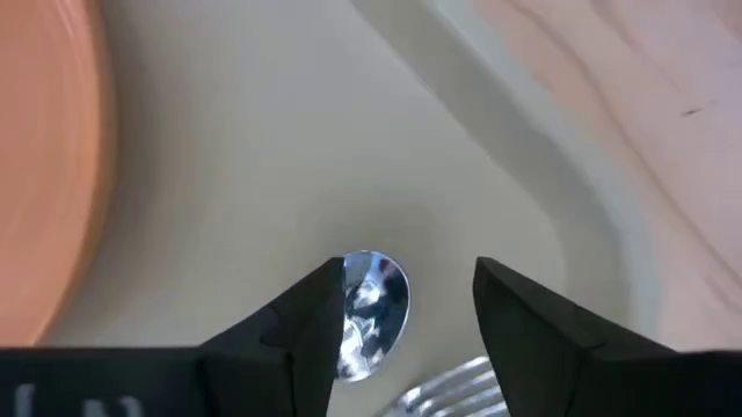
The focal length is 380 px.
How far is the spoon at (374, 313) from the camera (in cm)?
14.4
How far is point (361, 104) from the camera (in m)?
0.14
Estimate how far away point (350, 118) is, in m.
0.14
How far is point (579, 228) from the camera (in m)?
0.14
